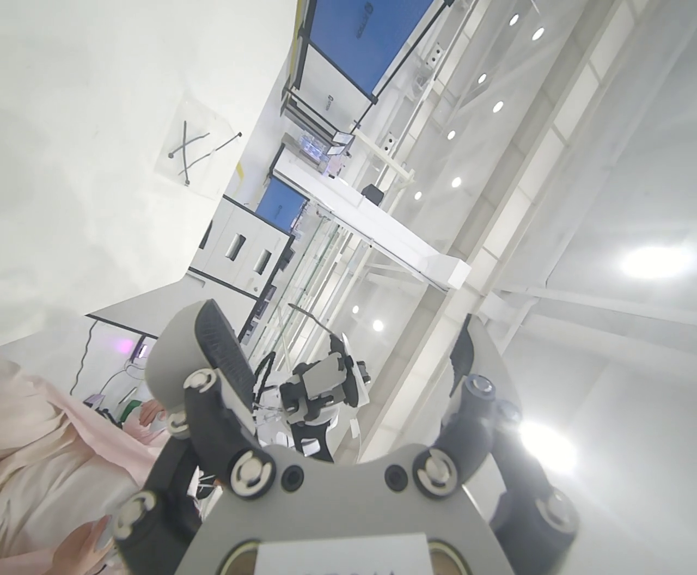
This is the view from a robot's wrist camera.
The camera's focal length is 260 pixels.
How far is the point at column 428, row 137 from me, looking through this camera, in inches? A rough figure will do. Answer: About 189in from the camera.
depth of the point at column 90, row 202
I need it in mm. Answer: 209mm, roughly.
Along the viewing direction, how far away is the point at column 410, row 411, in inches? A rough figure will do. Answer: Somewhere near 157in.
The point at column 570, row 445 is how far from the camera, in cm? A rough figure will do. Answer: It's roughly 226cm from the lens.
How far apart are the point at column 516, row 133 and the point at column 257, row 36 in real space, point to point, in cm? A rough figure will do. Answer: The distance is about 474cm.
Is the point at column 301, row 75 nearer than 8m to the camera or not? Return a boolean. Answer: True
